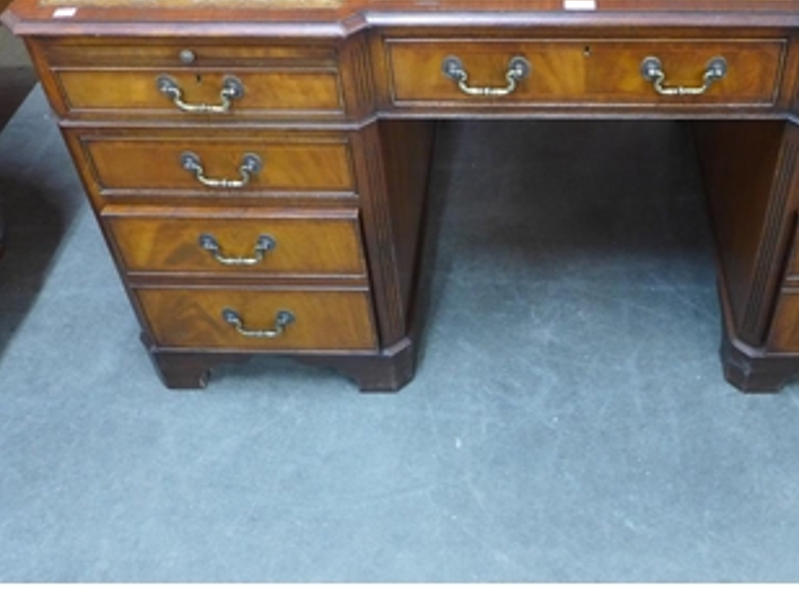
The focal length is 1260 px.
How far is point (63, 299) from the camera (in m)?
2.06
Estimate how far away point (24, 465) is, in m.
1.81
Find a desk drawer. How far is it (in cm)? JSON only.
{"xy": [584, 71], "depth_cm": 156.0}
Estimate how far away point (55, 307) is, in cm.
205.0
